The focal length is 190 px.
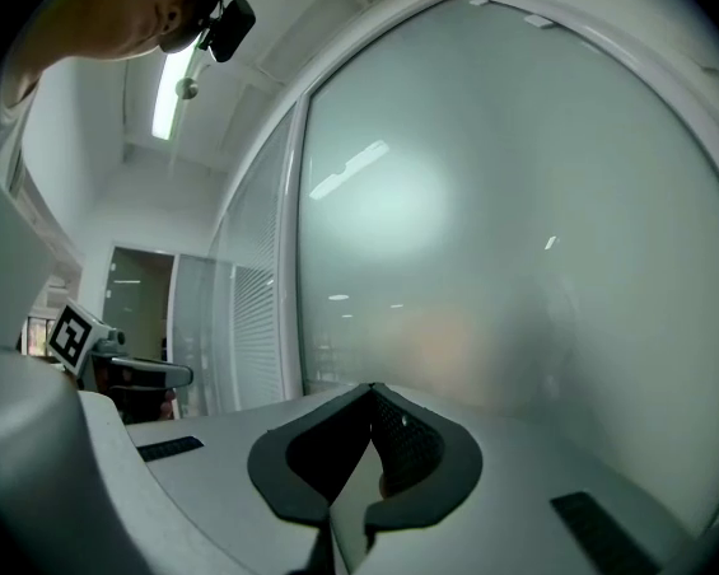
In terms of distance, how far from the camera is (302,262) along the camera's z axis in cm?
51.5

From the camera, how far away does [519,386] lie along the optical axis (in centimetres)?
17.8

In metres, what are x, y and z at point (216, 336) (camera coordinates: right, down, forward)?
(-1.046, 0.355, 1.207)

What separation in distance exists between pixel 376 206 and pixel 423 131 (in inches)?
6.99

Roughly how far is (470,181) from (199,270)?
2.911 metres

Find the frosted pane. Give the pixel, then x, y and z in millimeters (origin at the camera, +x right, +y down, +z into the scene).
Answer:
(489, 247), at (172, -54, 223)

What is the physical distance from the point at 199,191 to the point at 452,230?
10.728ft

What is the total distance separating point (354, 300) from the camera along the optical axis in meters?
0.376

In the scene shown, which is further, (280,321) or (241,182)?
(241,182)

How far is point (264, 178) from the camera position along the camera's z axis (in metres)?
0.791

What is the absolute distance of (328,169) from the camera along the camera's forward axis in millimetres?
486

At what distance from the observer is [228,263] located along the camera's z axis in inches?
41.62

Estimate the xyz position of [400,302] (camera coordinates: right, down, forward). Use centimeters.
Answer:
(6.6, 2.4, 30.8)

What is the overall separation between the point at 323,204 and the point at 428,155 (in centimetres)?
28.5

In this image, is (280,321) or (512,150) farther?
(280,321)

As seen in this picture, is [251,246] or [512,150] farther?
[251,246]

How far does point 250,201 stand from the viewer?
888mm

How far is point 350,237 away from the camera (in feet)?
1.314
